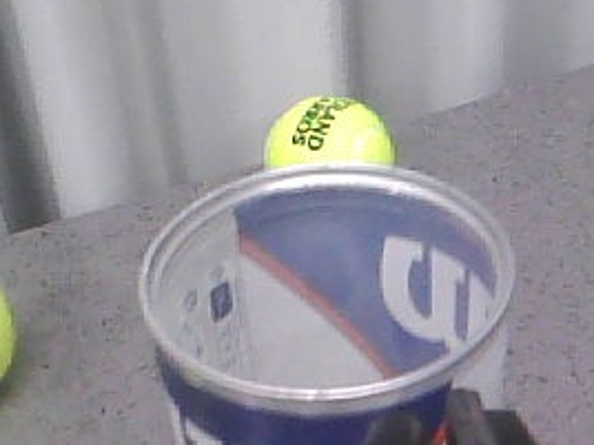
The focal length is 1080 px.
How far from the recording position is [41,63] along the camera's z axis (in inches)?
22.68

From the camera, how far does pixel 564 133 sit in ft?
2.117

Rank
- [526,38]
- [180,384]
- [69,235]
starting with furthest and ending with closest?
[526,38]
[69,235]
[180,384]

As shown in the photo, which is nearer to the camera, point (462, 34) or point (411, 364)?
point (411, 364)

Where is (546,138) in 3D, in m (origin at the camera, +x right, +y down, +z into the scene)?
(0.149, -0.051, 0.642)

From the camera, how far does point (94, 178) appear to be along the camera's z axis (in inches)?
24.22

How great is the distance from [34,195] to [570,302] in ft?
0.996

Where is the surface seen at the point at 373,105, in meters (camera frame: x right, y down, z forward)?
(0.049, -0.075, 0.694)

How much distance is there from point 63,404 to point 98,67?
0.190 m

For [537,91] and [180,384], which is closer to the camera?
[180,384]

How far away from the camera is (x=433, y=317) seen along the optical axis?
25.4cm

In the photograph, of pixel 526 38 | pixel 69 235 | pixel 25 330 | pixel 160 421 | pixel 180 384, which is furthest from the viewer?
pixel 526 38

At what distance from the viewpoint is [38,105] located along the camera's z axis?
23.35 inches

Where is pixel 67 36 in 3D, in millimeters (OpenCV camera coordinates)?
(-113, -93, 569)

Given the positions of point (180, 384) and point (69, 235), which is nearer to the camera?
point (180, 384)

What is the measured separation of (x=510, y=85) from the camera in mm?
724

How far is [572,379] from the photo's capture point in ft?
1.557

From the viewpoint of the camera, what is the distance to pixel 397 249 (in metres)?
0.253

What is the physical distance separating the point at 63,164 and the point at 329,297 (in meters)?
0.374

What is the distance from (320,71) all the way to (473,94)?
127 millimetres

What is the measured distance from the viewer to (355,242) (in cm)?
25.6

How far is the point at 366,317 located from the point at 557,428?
0.219 metres

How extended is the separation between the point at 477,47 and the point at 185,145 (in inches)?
7.84
